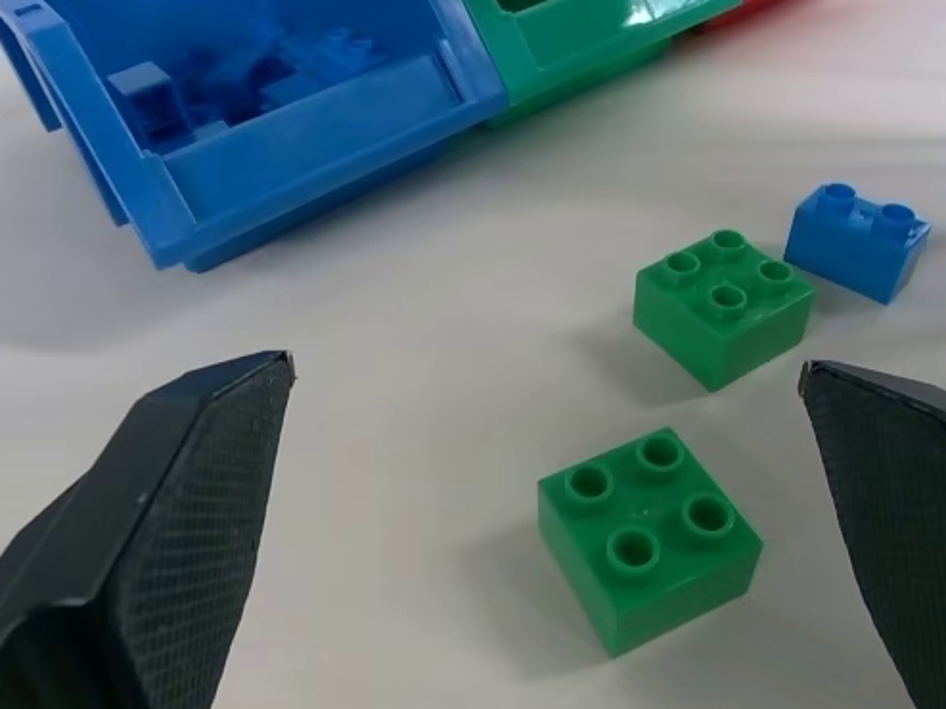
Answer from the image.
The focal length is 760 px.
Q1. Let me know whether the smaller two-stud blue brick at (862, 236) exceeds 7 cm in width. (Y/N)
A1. N

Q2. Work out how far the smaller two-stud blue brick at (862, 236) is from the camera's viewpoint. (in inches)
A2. 7.9

